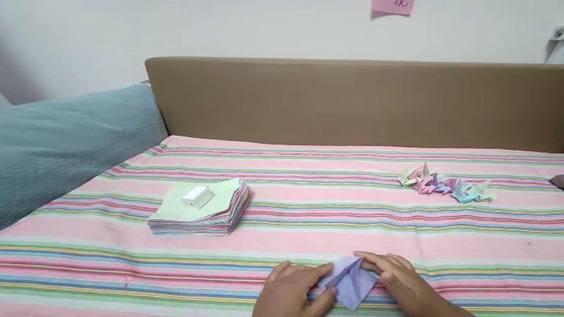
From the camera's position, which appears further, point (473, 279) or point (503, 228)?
point (503, 228)

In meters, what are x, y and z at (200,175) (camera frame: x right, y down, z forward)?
(-0.212, 0.064, 0.693)

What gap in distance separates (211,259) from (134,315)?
0.119 metres

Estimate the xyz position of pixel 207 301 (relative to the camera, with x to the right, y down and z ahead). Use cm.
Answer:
(-10.1, 26.6, 34.2)

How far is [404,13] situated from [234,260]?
1.028 m

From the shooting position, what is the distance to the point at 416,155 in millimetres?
716

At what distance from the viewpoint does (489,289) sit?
0.909ft

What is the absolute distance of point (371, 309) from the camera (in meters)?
0.288

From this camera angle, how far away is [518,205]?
42.5 centimetres

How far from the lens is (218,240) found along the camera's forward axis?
1.474ft

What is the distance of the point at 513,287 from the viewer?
272mm

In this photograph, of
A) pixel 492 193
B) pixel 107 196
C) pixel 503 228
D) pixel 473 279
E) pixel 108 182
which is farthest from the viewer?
pixel 108 182

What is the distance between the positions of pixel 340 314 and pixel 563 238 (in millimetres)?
440

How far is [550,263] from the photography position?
290mm

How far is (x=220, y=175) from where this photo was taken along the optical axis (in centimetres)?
68.1

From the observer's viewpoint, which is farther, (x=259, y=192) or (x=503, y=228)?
(x=259, y=192)

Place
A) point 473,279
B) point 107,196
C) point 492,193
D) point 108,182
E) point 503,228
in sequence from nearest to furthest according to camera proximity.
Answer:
1. point 473,279
2. point 503,228
3. point 492,193
4. point 107,196
5. point 108,182

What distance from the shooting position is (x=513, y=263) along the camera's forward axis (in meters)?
0.304

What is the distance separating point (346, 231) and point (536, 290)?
0.302 metres

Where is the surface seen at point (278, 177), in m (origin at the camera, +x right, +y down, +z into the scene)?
(-0.005, 0.069, 0.636)

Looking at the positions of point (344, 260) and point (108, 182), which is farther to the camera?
point (108, 182)

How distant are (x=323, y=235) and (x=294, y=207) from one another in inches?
4.68

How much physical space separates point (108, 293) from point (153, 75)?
2.824 feet
